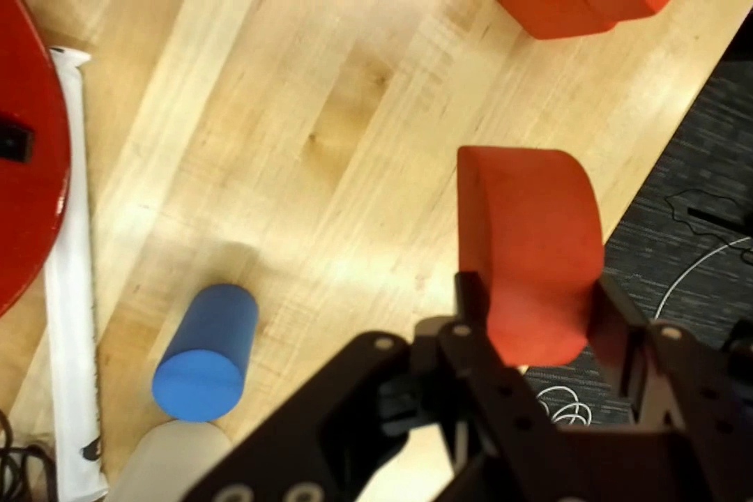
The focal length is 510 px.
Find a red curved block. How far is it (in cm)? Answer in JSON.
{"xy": [530, 232], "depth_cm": 16.0}
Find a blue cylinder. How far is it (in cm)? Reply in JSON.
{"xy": [201, 370], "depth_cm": 23.7}
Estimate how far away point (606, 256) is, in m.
1.63
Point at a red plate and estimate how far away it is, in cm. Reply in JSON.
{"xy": [34, 178], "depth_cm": 24.5}
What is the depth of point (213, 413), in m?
0.24
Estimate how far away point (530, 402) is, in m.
0.09
